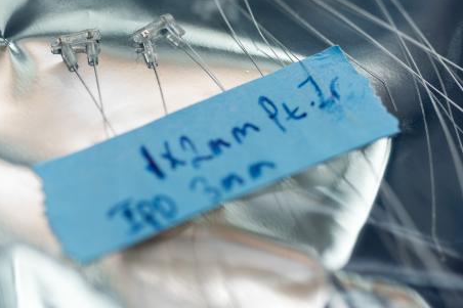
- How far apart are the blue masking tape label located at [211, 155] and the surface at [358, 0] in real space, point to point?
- ~3.6 cm
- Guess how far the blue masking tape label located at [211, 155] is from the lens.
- ~13.6 cm
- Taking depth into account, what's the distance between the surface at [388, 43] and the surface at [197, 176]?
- ~3.5 cm
